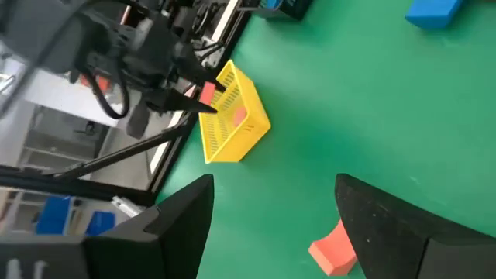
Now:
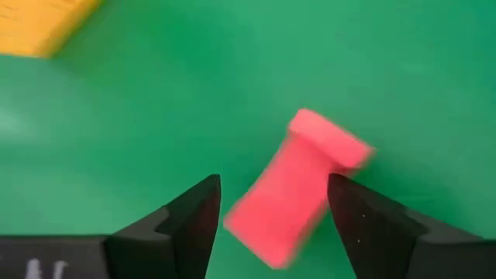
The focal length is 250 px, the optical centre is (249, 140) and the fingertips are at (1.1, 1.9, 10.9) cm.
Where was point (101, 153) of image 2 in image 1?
[257, 212]
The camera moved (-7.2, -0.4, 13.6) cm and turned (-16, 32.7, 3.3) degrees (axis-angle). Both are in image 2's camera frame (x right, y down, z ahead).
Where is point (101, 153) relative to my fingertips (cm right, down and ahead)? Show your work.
Same point in image 1: (257, 212)
Lens distortion: small
With the camera's turn undone = (257, 212) rotated by (16, -32.7, -3.3) degrees = (105, 148)
Disparity in y = 148 − 153 = -5 px, too small to triangulate
Depth by eye ≈ 17.9 cm
Right of the camera = (x − centre x) × depth / focal length = (101 − 249) × 17.9 / 250 = -10.6 cm
Down from the camera = (y − centre y) × depth / focal length = (153 − 140) × 17.9 / 250 = 0.9 cm
Offset = (right, down, depth) − fingertips = (-10.6, 0.9, 17.9) − (1.1, 1.9, 10.9) = (-11.7, -1.0, 7.0) cm
Would the fingertips close on that exact spot? no
